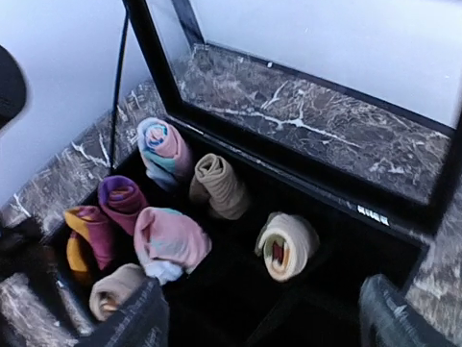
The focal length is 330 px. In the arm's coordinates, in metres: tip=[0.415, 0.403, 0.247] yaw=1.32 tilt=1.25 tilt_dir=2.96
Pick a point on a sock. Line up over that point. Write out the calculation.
Sock: at (216, 185)
Going straight down, the gripper lands: below the picture
Gap right in the picture ≈ -0.083 m
Gap up in the picture ≈ 0.168 m
Picture right, in the arm's axes = (cos(yaw), sin(yaw)) = (cos(1.32), sin(1.32)) = (0.248, 0.969)
Picture up, in the arm's axes = (-sin(yaw), cos(yaw)) = (-0.969, 0.248)
Move = gap right × picture right + gap up × picture up = -0.083 × (0.248, 0.969) + 0.168 × (-0.969, 0.248) = (-0.183, -0.039) m
New position = tip + move = (0.415, 0.403) + (-0.183, -0.039) = (0.232, 0.364) m
Distance to move = √((-0.183)² + (-0.039)²) = 0.187 m
Lined up before the move (within 0.02 m)? 0.187 ≥ 0.02, so no
